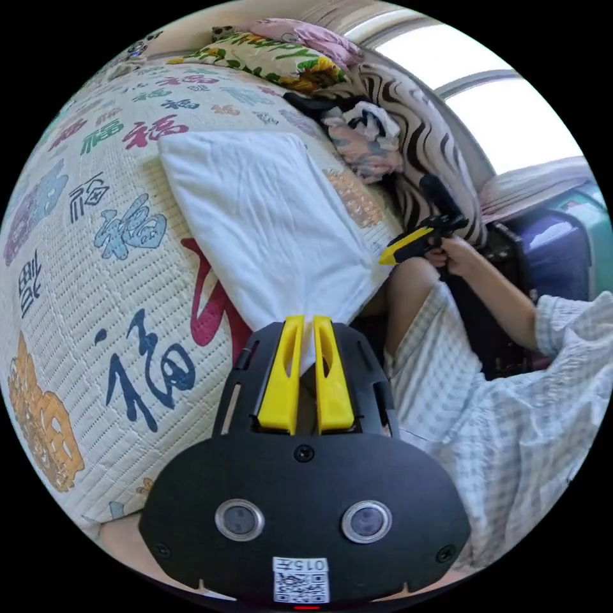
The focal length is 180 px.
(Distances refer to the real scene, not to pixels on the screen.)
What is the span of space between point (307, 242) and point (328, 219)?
0.08m

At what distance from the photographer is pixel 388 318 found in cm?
41.5

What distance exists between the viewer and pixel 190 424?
0.13m

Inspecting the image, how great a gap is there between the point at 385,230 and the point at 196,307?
444mm

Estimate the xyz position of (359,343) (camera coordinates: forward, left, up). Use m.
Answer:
(0.096, -0.027, -0.017)

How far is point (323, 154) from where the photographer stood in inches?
13.47

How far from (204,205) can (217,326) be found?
0.14 meters

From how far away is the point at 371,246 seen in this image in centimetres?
34.2

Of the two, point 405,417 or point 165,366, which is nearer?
point 165,366

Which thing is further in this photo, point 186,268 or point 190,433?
point 186,268

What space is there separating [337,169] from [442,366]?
1.597 feet

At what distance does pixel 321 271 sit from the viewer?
0.24 meters

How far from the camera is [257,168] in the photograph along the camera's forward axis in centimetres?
20.4

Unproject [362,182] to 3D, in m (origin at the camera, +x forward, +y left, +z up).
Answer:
(0.419, -0.150, 0.374)

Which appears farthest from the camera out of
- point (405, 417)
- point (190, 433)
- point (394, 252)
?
point (394, 252)

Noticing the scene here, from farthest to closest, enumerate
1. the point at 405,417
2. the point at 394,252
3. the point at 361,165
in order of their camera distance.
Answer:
the point at 361,165 → the point at 394,252 → the point at 405,417

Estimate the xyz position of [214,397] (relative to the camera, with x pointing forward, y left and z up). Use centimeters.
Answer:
(14.6, 9.1, -8.0)

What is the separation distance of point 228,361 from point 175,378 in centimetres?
5.5

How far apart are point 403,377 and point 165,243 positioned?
0.39 m

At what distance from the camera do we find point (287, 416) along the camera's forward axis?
6.2 centimetres

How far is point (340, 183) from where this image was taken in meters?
0.34

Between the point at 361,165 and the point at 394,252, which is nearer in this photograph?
the point at 394,252

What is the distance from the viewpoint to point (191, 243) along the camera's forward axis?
158 millimetres
